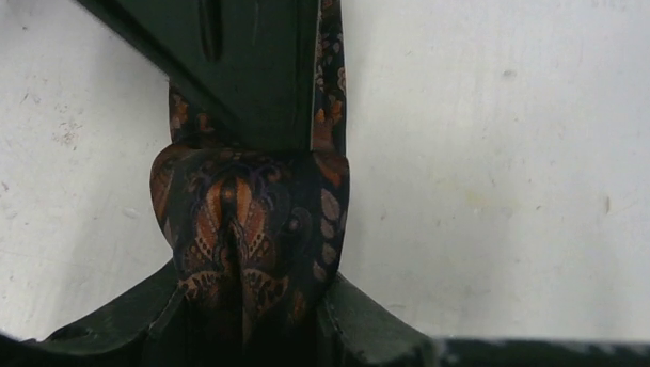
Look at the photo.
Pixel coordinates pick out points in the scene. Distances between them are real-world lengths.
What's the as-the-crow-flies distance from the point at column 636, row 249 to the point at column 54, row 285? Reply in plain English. In the real scene, the point at column 636, row 249 and the point at column 54, row 285 are separated by 197 millimeters, point to point.
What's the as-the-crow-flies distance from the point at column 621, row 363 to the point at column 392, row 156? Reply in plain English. In the real scene, the point at column 621, row 363 and the point at column 392, row 156 are separated by 138 millimeters, point to point.
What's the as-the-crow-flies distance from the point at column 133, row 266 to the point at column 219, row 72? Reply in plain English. In the real scene, the point at column 133, row 266 and the point at column 219, row 72 are separated by 84 millimeters, point to point.
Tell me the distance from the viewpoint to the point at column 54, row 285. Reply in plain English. The point at column 54, row 285 lies at roughly 149 millimeters from the camera.
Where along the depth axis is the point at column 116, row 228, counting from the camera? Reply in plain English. From the viewpoint of this photo, the point at column 116, row 228 is 157 millimeters away.
